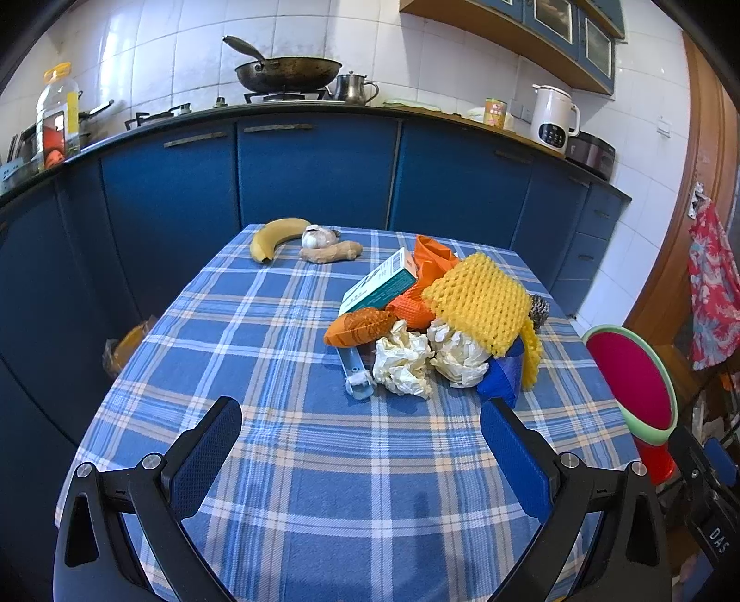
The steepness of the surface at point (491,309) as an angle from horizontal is 19°.
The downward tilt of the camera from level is 35°.
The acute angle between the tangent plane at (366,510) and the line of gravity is 90°.
